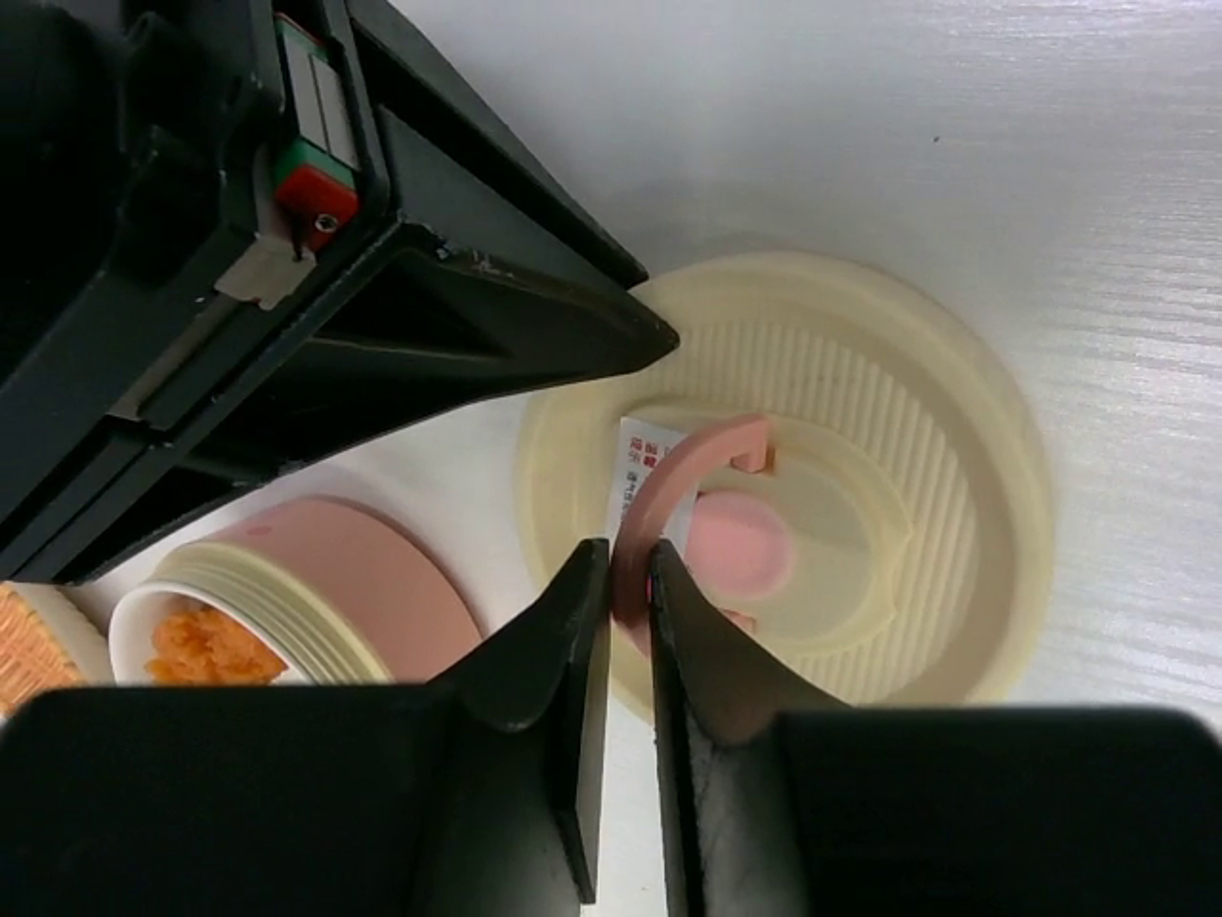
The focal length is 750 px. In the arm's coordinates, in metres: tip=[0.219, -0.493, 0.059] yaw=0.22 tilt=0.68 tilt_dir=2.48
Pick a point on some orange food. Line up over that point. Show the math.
Orange food: pixel (201, 644)
Going straight down, the gripper lands at: (702, 485)
Error right in the picture ≈ -0.139 m
Error up in the picture ≈ -0.059 m
Picture right, in the arm's axes = (cos(yaw), sin(yaw)) = (cos(0.22), sin(0.22)) = (0.976, 0.218)
Picture up, in the arm's axes = (-sin(yaw), cos(yaw)) = (-0.218, 0.976)
Move = error right × picture right + error up × picture up = -0.139 × (0.976, 0.218) + (-0.059) × (-0.218, 0.976) = (-0.123, -0.088) m
Goal = tip + move = (0.219, -0.493) + (-0.123, -0.088) = (0.096, -0.581) m
Distance to move = √((-0.123)² + (-0.088)²) = 0.151 m
Lined up to begin with (within 0.02 m)? 0.151 ≥ 0.02, so no
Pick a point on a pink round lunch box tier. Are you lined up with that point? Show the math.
Pink round lunch box tier: pixel (337, 549)
Going straight down, the gripper lands at: (702, 485)
Error right in the picture ≈ -0.101 m
Error up in the picture ≈ -0.029 m
Picture right, in the arm's axes = (cos(yaw), sin(yaw)) = (cos(0.22), sin(0.22)) = (0.976, 0.218)
Picture up, in the arm's axes = (-sin(yaw), cos(yaw)) = (-0.218, 0.976)
Move = error right × picture right + error up × picture up = -0.101 × (0.976, 0.218) + (-0.029) × (-0.218, 0.976) = (-0.092, -0.050) m
Goal = tip + move = (0.219, -0.493) + (-0.092, -0.050) = (0.127, -0.543) m
Distance to move = √((-0.092)² + (-0.050)²) = 0.105 m
Lined up (within 0.02 m)? 0.105 ≥ 0.02, so no
